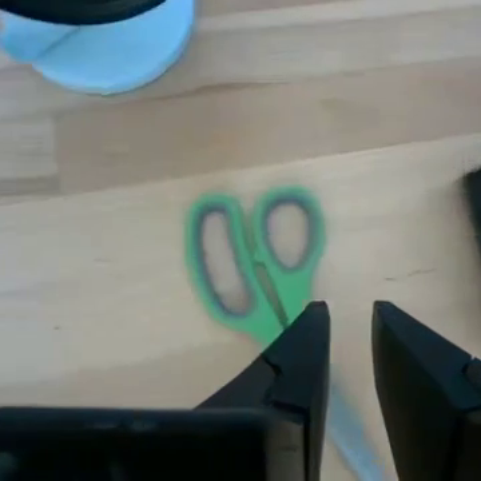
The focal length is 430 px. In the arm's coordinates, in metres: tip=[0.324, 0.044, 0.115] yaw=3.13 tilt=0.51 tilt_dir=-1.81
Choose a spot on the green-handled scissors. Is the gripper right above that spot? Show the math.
Green-handled scissors: pixel (259, 322)
Where the gripper would land: (288, 315)
Gap right in the picture ≈ -0.016 m
Gap up in the picture ≈ -0.004 m
Picture right, in the arm's axes = (cos(yaw), sin(yaw)) = (cos(3.13), sin(3.13)) = (-1.000, 0.012)
Picture up, in the arm's axes = (-sin(yaw), cos(yaw)) = (-0.012, -1.000)
Move = gap right · picture right + gap up · picture up = -0.016 · (-1.000, 0.012) + (-0.004) · (-0.012, -1.000) = (0.016, 0.004) m
New position = tip + move = (0.324, 0.044) + (0.016, 0.004) = (0.340, 0.048) m
Distance to move = √(0.016² + 0.004²) = 0.016 m
Lined up (within 0.02 m)? 0.016 < 0.02, so yes
